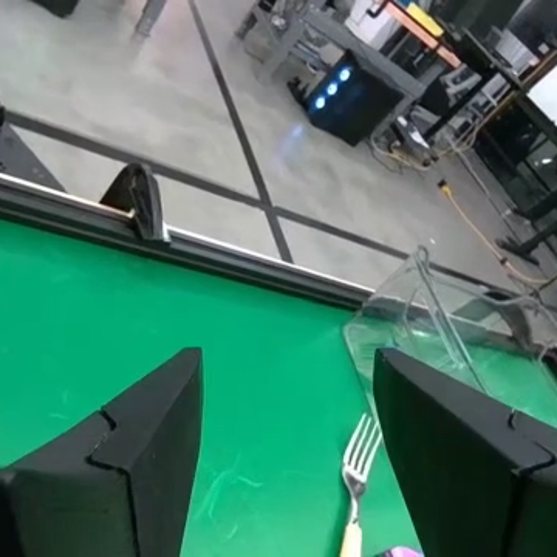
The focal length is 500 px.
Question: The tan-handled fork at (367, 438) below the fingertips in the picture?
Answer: yes

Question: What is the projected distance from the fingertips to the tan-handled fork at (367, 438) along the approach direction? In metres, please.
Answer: about 0.239 m

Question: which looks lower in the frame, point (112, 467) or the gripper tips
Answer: point (112, 467)

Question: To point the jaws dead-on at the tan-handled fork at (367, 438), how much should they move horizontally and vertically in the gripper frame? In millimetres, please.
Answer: right: 89 mm, then down: 199 mm

